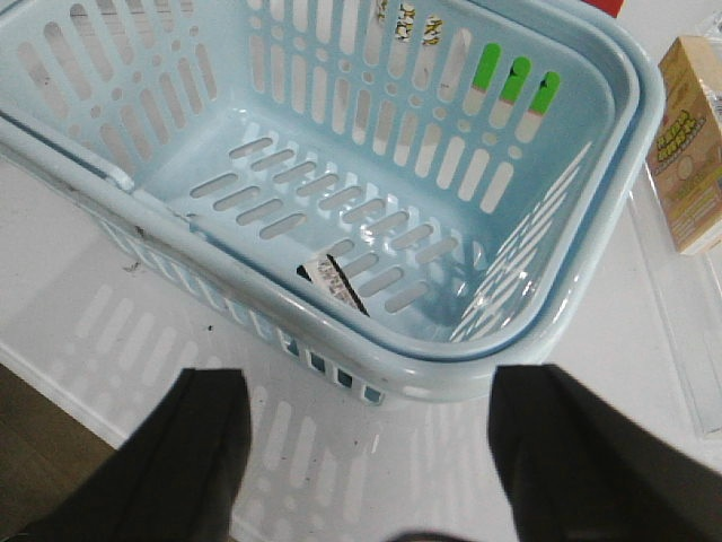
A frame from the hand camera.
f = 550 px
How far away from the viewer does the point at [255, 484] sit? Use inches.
About 13.5 in from the camera.
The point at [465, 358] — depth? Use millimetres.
It's about 194 mm away.
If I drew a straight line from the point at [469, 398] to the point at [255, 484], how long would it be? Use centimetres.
Around 19.6 cm, point to point.
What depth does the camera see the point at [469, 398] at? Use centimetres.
It's roughly 20.1 cm from the lens.
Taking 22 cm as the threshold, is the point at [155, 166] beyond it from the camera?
Yes.
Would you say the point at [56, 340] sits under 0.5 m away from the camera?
Yes.
